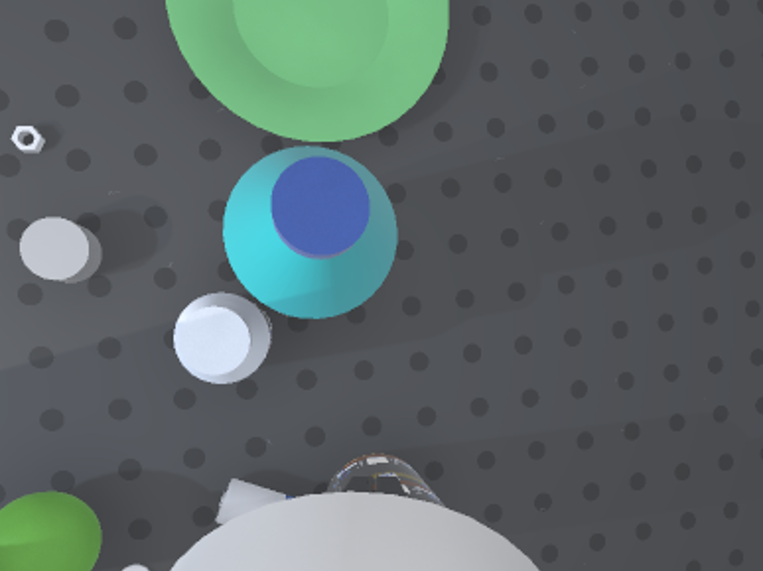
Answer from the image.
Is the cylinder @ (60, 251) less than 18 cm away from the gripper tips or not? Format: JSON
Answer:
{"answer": false}
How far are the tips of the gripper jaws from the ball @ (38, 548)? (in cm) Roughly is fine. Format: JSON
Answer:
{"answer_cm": 23}
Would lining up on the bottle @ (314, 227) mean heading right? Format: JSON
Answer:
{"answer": false}
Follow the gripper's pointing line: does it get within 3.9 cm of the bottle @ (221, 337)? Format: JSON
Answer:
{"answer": false}
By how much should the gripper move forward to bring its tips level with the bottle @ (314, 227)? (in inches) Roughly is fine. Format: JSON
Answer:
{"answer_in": 2}
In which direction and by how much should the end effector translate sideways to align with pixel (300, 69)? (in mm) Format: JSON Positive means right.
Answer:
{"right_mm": -57}
